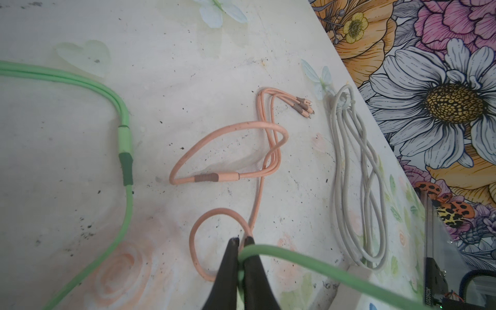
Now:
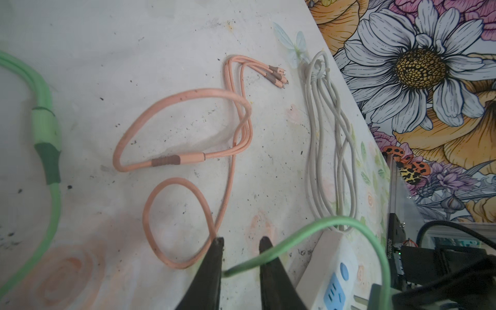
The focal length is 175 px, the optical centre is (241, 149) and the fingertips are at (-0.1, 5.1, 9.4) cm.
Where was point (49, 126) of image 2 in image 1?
[129, 141]
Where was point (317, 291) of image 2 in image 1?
out of view
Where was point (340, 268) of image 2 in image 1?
[369, 308]
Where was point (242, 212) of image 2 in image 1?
[268, 233]
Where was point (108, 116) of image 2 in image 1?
[164, 136]
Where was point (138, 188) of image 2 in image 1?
[182, 199]
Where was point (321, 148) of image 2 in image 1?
[346, 178]
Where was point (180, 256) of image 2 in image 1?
[211, 267]
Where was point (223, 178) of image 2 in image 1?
[252, 198]
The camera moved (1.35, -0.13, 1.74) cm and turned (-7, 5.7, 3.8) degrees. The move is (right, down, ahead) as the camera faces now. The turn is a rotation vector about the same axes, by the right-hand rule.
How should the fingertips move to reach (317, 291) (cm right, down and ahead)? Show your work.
Match in image 1: out of view, so can't triangulate
Depth ≈ 17.8 cm
Right of the camera ≈ 7.7 cm
Down from the camera ≈ 13.6 cm
Offset = (right, down, depth) - fingertips = (7.7, 13.6, 17.8) - (-0.1, 5.1, 9.4) = (7.8, 8.5, 8.4) cm
Between the fingers? no
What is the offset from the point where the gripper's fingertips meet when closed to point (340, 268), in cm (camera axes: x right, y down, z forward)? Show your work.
Match in image 1: (369, 308)
Lens distortion: small
Without the rotation = (369, 308) rotated by (7, -5.7, -3.8) degrees = (342, 258)
Disparity in y = 258 - 268 = -10 px
Pixels from centre = 258 - 149 = 109 px
Depth = (focal length · move down - pixels from centre · move ahead) / disparity = (175 · (-0.13) - 109 · 1.74) / (-10) = (-22.75 - 189.66) / (-10) = -212.41 / (-10) = 21.2 cm
Right of the camera ≈ 12.0 cm
Down from the camera ≈ 13.5 cm
Offset = (right, down, depth) - fingertips = (12.0, 13.5, 21.2) - (-0.1, 5.1, 9.4) = (12.1, 8.4, 11.8) cm
Between the fingers? no
